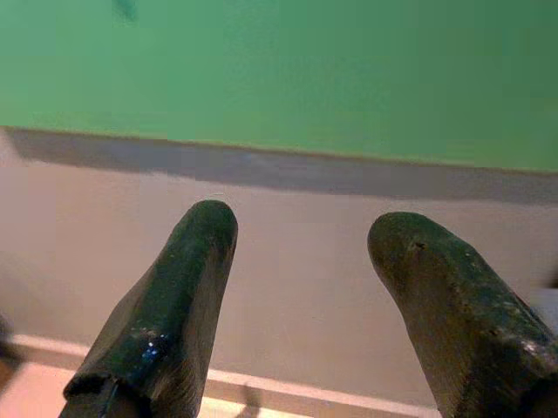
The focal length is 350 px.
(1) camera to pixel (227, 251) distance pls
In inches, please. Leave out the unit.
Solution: 3.7
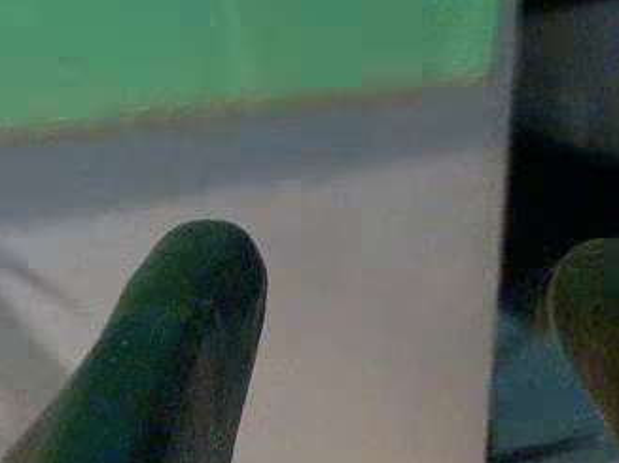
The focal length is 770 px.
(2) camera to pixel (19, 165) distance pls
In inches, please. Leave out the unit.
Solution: 10.8
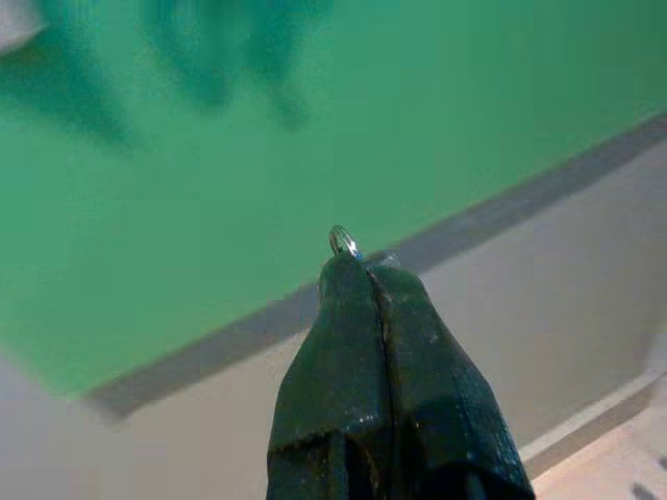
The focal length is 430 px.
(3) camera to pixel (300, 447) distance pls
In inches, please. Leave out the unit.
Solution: 2.3
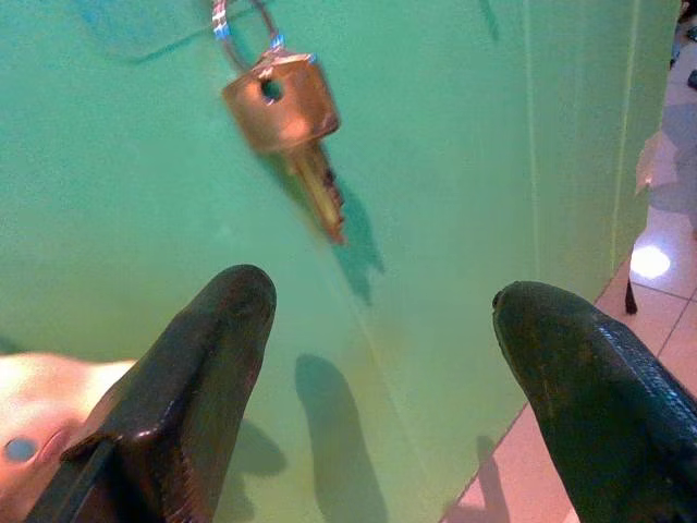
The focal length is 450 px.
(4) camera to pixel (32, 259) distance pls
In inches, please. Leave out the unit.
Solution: 3.7
